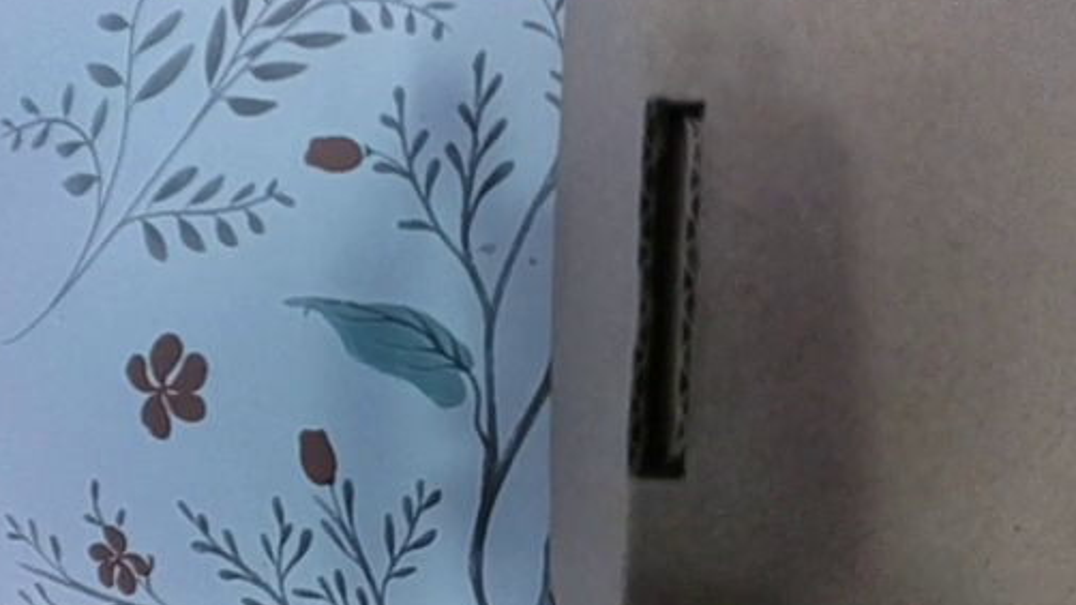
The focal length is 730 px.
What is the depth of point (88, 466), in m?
0.109
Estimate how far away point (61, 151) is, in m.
0.101
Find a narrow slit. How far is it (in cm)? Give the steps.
Location: (671, 164)
Endpoints: (656, 478), (675, 101)
Size in pixels = √((675 - 656)² + (478 - 101)²) = 377 px
Physical size ≈ 3.0 cm
Distance from the camera = focal length × physical size / size in pixels = 730 × 3.0 / 377 = 5.8 cm
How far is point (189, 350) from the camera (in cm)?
10.9
